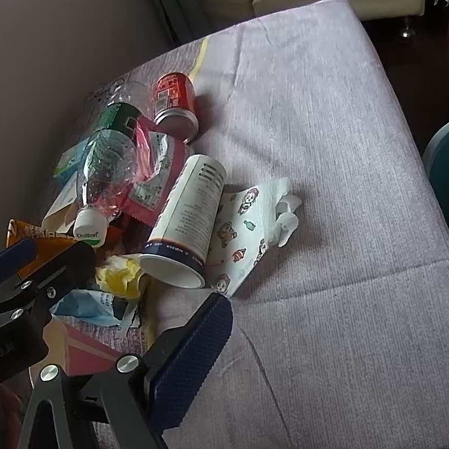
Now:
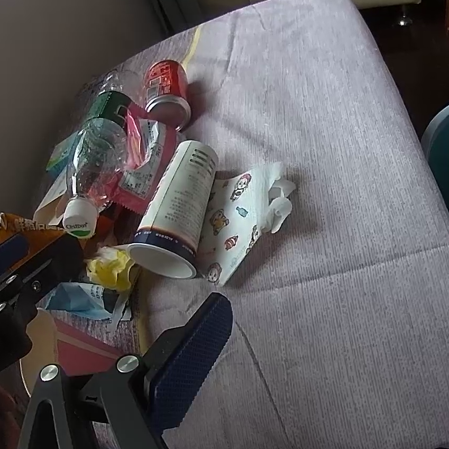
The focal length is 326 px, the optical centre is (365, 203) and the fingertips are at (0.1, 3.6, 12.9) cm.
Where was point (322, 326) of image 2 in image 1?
[326, 336]
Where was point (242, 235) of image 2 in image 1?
[250, 248]
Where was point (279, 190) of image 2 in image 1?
[286, 205]
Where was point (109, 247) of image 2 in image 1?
[118, 256]
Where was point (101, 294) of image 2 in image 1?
[111, 302]
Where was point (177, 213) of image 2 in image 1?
[187, 226]
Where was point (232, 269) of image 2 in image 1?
[240, 281]
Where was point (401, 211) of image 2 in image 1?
[402, 227]
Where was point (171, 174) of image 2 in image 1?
[181, 187]
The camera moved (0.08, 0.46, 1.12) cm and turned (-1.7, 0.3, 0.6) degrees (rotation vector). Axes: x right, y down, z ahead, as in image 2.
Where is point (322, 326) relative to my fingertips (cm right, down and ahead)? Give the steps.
In image 1: (326, 336)
Lens distortion: too large to triangulate
Estimated depth ≈ 20.8 cm
Right of the camera ≈ -2.9 cm
Down from the camera ≈ 8.3 cm
Offset = (right, down, depth) - fingertips = (-2.9, 8.3, 20.8) - (0.1, 3.6, 12.9) = (-3.0, 4.7, 7.9) cm
Between the fingers? no
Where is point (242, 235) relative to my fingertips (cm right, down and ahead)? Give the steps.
In image 1: (250, 248)
Lens distortion: small
Without the rotation = (250, 248) rotated by (1.7, -0.3, -0.6) degrees = (249, 239)
Disparity in x = 249 - 242 = 7 px, too small to triangulate
Estimated depth ≈ 23.1 cm
Right of the camera ≈ -9.2 cm
Down from the camera ≈ 2.4 cm
Offset = (right, down, depth) - fingertips = (-9.2, 2.4, 23.1) - (0.1, 3.6, 12.9) = (-9.3, -1.2, 10.2) cm
Between the fingers? no
